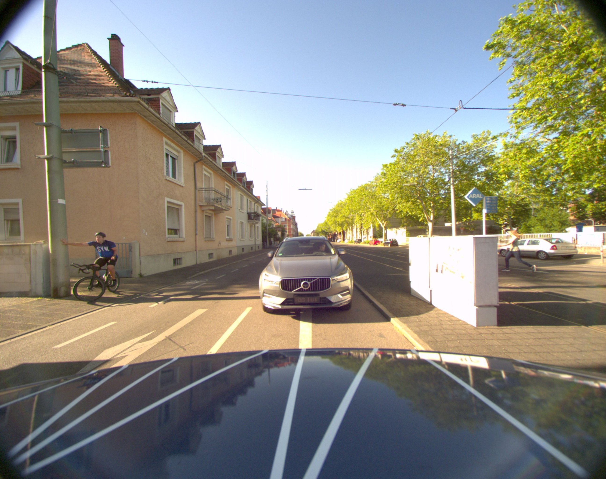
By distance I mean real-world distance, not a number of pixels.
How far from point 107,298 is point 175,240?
5.46 meters

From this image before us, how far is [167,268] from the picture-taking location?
11.1m

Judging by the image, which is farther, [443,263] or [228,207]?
[228,207]

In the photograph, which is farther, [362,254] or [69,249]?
[362,254]

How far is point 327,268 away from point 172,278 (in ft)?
27.6

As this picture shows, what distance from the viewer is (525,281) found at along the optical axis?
6896 mm

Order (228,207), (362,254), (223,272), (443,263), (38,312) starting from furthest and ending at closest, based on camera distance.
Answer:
(362,254) > (228,207) > (223,272) > (38,312) > (443,263)

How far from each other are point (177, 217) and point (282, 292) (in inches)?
445

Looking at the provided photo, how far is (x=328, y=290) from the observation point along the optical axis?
12.5 feet

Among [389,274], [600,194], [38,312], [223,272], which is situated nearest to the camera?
[38,312]

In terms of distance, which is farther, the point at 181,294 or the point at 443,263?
the point at 181,294

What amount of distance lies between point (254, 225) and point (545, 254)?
90.3ft

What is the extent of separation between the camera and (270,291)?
13.4ft

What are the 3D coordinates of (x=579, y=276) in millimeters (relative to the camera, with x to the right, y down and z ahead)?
(9832, 1232, 7587)

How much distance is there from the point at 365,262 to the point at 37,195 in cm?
1621

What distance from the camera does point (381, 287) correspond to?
263 inches

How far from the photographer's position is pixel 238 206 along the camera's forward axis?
22973mm

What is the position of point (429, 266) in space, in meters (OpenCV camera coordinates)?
(2.58, 0.50, 4.37)

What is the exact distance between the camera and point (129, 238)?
926cm

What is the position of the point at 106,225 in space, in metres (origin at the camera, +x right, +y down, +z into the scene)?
(-8.58, -0.72, 9.23)

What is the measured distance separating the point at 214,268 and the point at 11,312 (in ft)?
25.8

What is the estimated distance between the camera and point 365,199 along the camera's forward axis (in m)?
42.0

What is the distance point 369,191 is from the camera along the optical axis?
4704 centimetres
